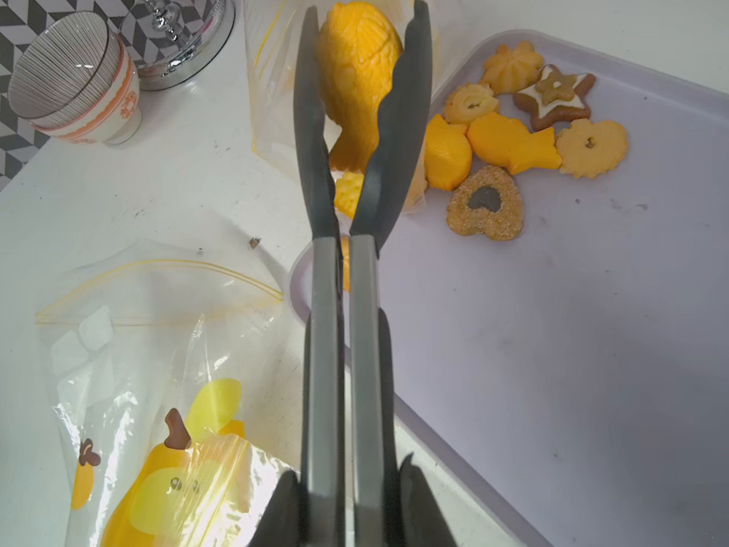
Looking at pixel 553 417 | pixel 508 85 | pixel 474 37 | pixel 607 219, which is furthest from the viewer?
pixel 474 37

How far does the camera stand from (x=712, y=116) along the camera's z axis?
0.269m

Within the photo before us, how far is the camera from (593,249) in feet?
0.819

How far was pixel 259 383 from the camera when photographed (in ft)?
0.819

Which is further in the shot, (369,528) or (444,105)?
(444,105)

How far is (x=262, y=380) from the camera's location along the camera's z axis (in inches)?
9.83

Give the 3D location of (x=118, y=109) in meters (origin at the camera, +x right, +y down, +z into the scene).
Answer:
(-0.231, -0.143, 0.323)

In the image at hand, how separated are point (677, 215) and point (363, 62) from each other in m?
0.227

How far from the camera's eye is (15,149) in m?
0.409

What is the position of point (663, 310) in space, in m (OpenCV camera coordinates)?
(0.163, 0.019, 0.232)

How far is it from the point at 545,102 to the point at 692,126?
0.088m

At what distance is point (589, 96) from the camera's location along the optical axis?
290 millimetres

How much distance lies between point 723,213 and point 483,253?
0.429ft

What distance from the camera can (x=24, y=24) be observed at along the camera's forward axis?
0.371 m

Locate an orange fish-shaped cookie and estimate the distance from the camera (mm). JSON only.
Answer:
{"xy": [355, 61], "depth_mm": 120}

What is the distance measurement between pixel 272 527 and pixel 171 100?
0.421 metres

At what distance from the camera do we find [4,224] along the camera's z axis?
1.175ft

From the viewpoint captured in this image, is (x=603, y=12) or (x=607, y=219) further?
(x=603, y=12)
